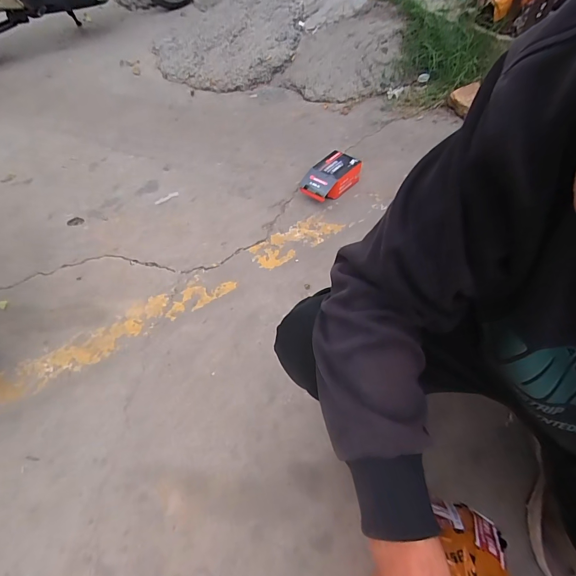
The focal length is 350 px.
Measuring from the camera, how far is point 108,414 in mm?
738

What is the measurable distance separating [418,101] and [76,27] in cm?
174.5

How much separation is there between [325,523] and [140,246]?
82.9 cm

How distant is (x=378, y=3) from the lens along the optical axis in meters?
1.549

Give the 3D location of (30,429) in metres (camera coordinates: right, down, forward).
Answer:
(-0.539, 0.296, 0.729)

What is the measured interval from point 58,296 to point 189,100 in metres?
1.029

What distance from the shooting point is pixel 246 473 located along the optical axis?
25.99 inches

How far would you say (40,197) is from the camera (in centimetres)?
114.4

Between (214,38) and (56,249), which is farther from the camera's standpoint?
(214,38)

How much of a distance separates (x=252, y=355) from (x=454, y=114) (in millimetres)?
1133

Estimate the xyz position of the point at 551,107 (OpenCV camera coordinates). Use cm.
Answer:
(13.7, -9.4, 18.2)

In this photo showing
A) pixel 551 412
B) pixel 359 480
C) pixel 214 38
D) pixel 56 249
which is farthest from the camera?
pixel 214 38

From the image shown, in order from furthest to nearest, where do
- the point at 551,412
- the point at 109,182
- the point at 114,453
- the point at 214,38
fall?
the point at 214,38 → the point at 109,182 → the point at 114,453 → the point at 551,412

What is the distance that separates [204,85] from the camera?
152.0cm

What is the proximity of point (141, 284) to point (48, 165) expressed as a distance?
71.2cm

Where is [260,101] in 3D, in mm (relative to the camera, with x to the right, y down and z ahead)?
(-117, -783, 1464)

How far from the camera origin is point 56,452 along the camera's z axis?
701 millimetres

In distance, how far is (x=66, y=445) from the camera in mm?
708

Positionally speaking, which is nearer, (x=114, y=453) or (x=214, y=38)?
(x=114, y=453)

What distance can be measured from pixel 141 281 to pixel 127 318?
114 millimetres

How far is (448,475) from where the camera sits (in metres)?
0.645

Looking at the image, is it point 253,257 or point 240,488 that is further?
point 253,257

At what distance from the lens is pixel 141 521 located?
62.5cm
